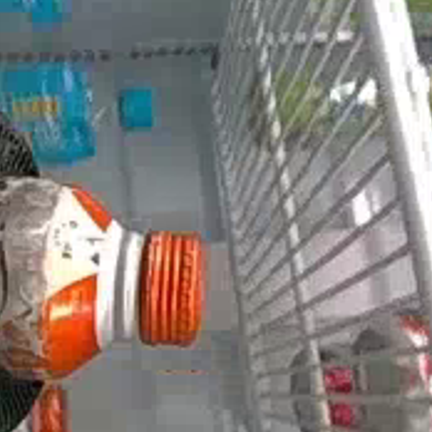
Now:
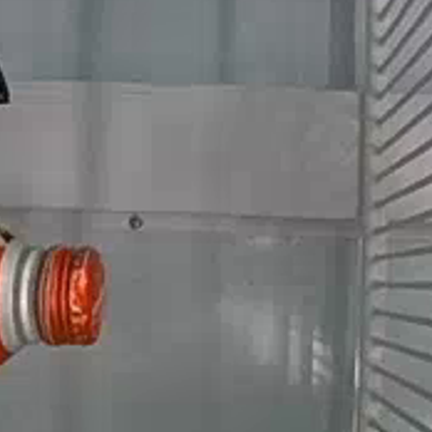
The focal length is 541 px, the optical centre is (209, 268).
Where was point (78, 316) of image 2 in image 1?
[56, 429]
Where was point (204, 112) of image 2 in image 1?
hidden
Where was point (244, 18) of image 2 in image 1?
[141, 199]
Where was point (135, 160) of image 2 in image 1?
hidden
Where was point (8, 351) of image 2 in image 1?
out of view
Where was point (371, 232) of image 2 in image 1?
[249, 337]
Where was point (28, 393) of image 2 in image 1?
out of view
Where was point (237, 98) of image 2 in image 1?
hidden
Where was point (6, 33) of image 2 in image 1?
out of view
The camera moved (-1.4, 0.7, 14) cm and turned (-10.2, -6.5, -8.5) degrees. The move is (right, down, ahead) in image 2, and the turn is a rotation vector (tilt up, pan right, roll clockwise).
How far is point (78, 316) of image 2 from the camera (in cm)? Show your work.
In image 1: (56, 429)
Lens distortion: small
Corrected for the turn = (56, 429) rotated by (10.2, 6.5, 8.5) degrees = (110, 308)
Disparity in x = 110 − 78 = 32 px
Pixels from centre = 110 − 209 = -99 px
Depth = (focal length × move right − pixels from centre × move ahead) ÷ disparity = (541 × (-1.4) − (-99) × 14) ÷ 32 = (-757.4 − (-1386)) ÷ 32 = 628.6 ÷ 32 = 19.6 cm
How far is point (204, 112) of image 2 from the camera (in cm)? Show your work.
In image 1: hidden, so can't triangulate
Depth ≈ 34.9 cm
